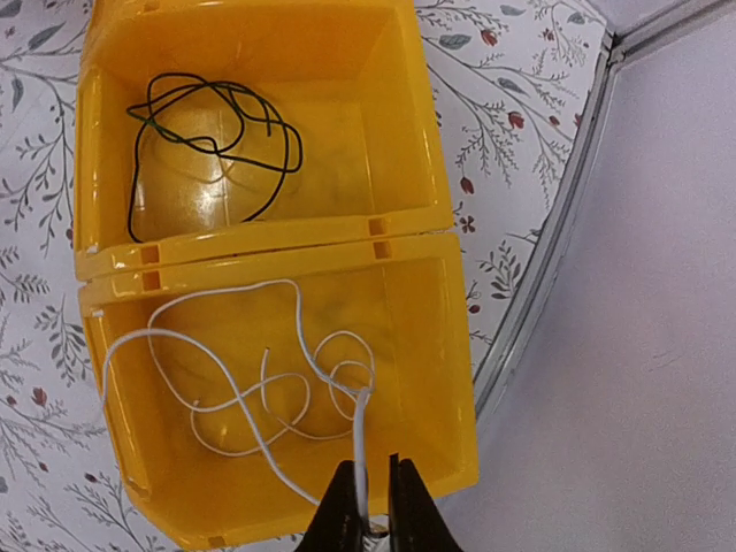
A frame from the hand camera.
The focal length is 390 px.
[request] Distance from the spot at <590, 376> to the spot at <337, 198>? I need it in metres. Digits only.
[reply] 0.203
[request] Distance from the spot at <549, 308> to the spot at <453, 51>? I need it in metres. Digits only.
[reply] 0.217
[request] Distance from the spot at <435, 232> to the spot at <75, 205>? I need it in metres. Digits only.
[reply] 0.176
[request] Of the spot at <75, 205> and the spot at <453, 51>, which is a longer way from the camera?
[reply] spot at <453, 51>
[request] What's the z-distance of the spot at <337, 198> from the camera? I need it in metres. Digits only.
[reply] 0.225
[request] I'm trying to figure out if the spot at <590, 376> or the spot at <89, 281> is closer to the camera. Which?
[reply] spot at <89, 281>
